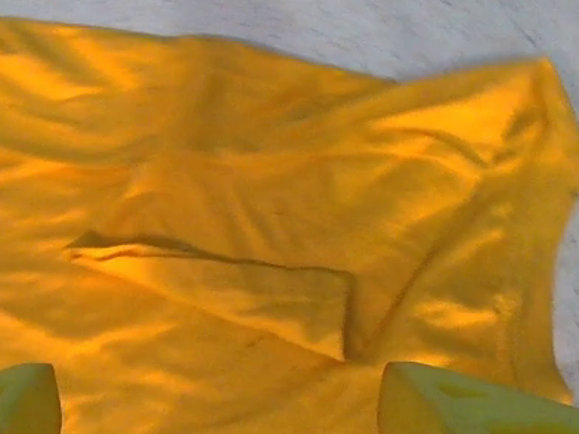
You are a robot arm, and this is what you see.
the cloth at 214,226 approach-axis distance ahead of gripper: 9.0 inches
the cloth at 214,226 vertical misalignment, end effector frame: 4.2 inches down
